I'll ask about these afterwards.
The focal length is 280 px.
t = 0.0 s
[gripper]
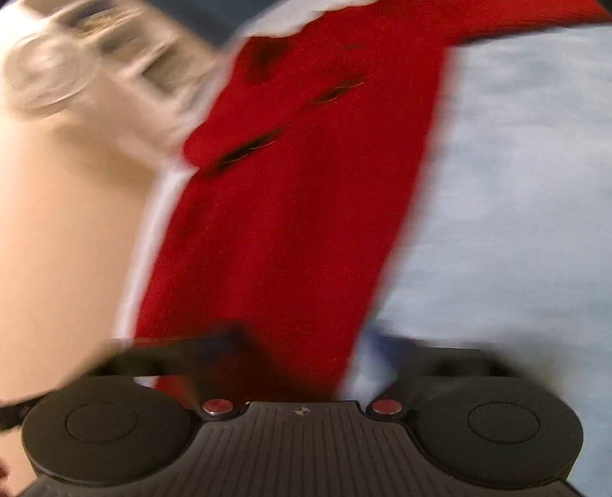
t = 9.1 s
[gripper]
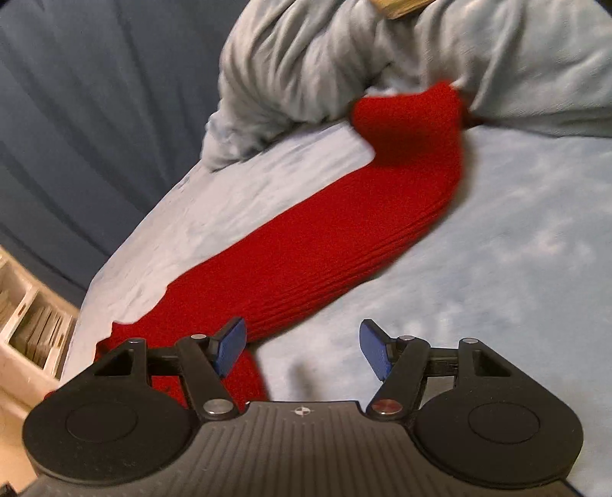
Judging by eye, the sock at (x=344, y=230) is 25.5 centimeters from the camera.
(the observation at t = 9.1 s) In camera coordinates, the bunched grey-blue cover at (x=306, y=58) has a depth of 35.5 centimeters.
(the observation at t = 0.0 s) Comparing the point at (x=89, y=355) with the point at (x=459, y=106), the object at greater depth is the point at (x=89, y=355).
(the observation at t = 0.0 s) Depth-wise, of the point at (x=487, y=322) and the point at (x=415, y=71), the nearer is the point at (x=487, y=322).
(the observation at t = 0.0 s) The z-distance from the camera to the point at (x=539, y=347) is 7.9 centimeters.
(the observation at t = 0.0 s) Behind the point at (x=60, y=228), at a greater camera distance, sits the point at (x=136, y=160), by 32.3 centimeters.
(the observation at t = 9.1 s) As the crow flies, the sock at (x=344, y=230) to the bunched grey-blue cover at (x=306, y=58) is 29.9 centimeters.
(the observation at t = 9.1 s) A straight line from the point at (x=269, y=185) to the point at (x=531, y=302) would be 41.4 centimeters long.
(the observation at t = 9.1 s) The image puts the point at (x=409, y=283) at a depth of 19.1 centimeters.
